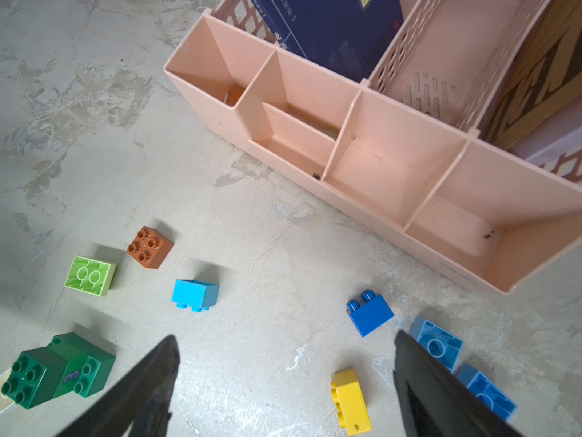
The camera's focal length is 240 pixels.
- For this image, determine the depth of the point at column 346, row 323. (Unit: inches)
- 9.3in
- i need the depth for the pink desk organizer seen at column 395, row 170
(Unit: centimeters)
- 23.0cm
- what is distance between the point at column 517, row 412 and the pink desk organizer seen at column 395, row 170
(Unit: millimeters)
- 211mm
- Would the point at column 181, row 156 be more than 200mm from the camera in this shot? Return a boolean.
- true
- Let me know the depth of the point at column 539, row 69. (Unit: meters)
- 0.178m
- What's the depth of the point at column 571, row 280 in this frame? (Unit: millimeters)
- 222mm
